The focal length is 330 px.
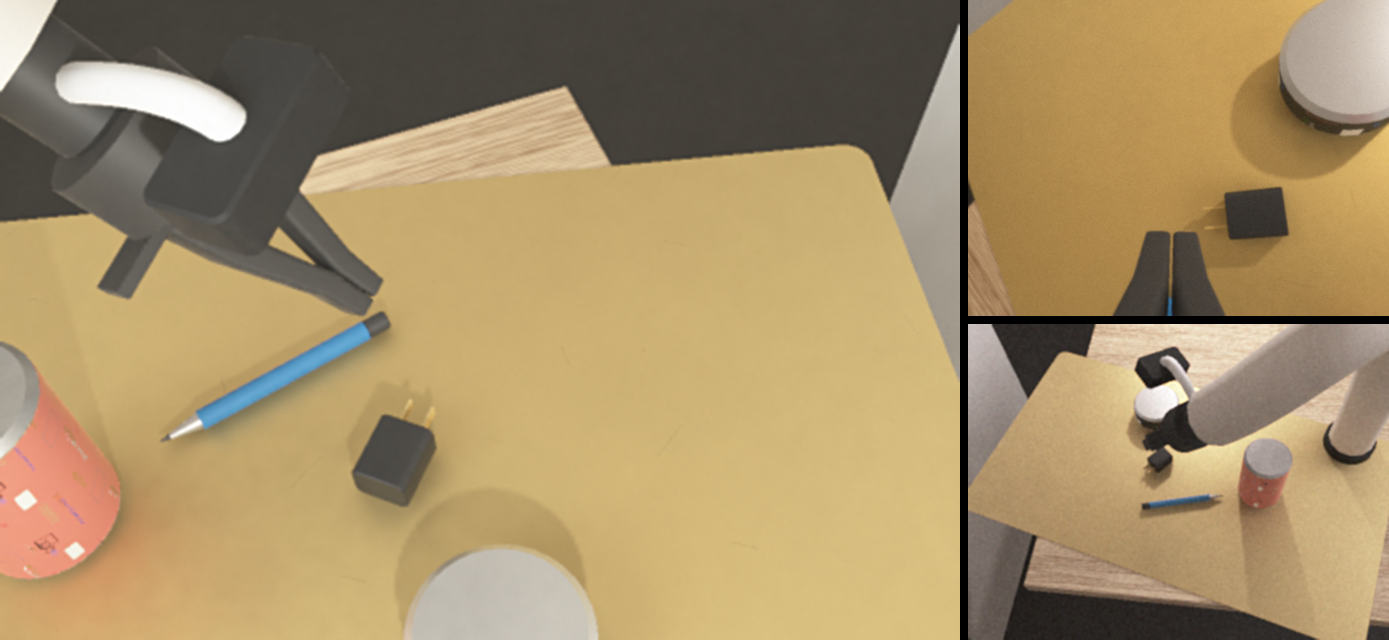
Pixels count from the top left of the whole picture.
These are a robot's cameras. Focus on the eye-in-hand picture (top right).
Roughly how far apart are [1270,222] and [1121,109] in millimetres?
147

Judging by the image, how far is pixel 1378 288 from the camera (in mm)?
194

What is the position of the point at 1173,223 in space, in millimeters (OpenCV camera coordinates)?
(-4, 47, 236)

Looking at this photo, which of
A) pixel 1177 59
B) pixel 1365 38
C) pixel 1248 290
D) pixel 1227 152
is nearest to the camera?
pixel 1365 38

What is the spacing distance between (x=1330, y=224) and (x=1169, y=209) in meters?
0.109

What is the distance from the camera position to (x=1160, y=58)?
0.874ft

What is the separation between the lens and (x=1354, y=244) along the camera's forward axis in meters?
0.202

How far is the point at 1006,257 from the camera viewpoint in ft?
0.882

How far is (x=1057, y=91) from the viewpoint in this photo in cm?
28.8

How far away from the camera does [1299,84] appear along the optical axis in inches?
7.72

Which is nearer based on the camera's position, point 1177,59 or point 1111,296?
point 1111,296

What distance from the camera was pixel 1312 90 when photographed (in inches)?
7.61

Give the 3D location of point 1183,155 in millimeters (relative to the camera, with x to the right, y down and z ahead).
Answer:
(4, -2, 244)

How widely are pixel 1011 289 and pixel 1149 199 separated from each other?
0.135 m

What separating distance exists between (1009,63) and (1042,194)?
0.441ft

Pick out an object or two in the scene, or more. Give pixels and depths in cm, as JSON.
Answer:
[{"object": "can", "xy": [1355, 64], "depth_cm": 18.9}, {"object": "charger", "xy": [1254, 213], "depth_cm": 20.0}]

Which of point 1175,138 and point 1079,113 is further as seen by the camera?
point 1079,113

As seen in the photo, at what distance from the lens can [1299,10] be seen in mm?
242
